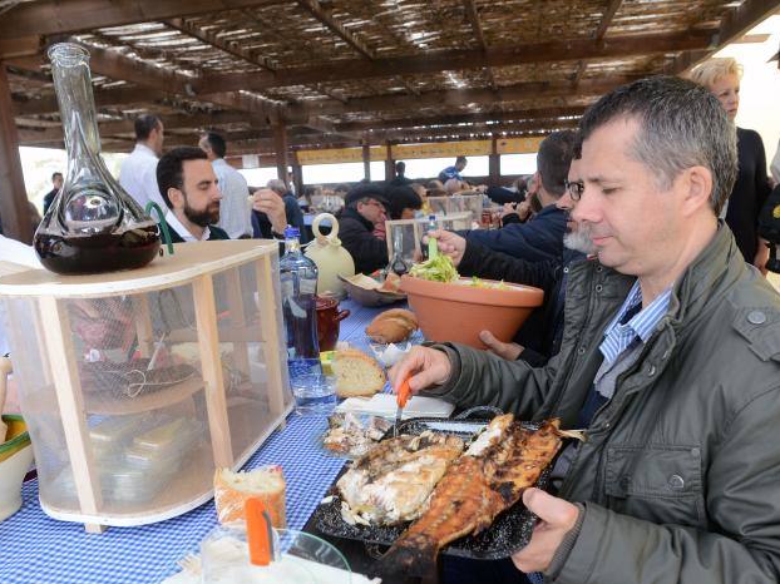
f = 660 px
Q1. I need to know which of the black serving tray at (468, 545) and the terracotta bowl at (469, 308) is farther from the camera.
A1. terracotta bowl

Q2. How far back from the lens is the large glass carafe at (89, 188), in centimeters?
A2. 92.5

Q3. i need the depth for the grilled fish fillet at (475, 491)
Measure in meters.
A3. 0.852

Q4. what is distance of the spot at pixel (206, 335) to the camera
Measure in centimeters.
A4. 95.0

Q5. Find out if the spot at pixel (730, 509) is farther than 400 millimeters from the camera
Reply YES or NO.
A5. YES

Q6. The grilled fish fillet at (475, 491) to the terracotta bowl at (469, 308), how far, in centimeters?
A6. 65.6

